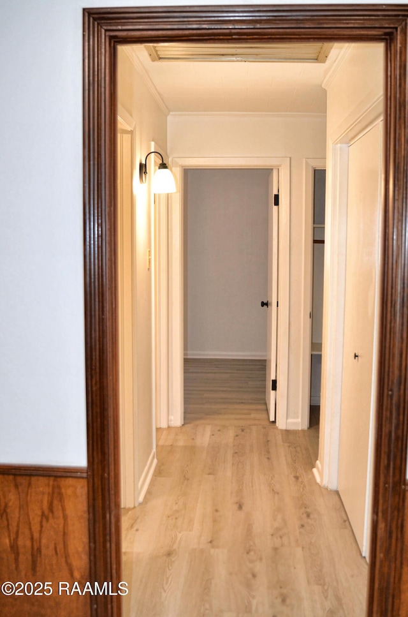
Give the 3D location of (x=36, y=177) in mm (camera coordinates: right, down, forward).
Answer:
(-510, -398, 1710)

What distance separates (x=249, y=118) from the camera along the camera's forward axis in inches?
174

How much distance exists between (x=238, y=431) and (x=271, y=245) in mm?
1541

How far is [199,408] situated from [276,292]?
132cm

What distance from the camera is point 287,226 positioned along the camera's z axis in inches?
176

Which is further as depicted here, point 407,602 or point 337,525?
point 337,525

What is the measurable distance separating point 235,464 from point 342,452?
32.7 inches

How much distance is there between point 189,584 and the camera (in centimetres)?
248

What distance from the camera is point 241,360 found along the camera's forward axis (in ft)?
23.4

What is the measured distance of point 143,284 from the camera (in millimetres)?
3426

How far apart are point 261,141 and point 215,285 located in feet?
9.69

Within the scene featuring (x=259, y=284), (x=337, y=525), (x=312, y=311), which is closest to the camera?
(x=337, y=525)

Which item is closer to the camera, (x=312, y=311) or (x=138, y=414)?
(x=138, y=414)

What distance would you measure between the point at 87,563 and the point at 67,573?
7 cm

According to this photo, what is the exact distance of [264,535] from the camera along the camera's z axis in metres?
2.91

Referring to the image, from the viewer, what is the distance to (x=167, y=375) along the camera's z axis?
4566 millimetres

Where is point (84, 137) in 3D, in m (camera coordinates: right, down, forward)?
(-0.35, -0.51, 1.67)

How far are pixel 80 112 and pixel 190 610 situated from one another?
6.38ft

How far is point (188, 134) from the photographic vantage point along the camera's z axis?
14.6 feet

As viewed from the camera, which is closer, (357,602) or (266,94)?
(357,602)

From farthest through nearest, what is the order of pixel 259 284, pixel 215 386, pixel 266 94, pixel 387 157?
pixel 259 284 > pixel 215 386 > pixel 266 94 > pixel 387 157

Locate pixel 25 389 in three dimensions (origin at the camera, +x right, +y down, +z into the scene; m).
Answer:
(-0.57, 0.26, 1.79)

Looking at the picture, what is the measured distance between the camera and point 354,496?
2.96m
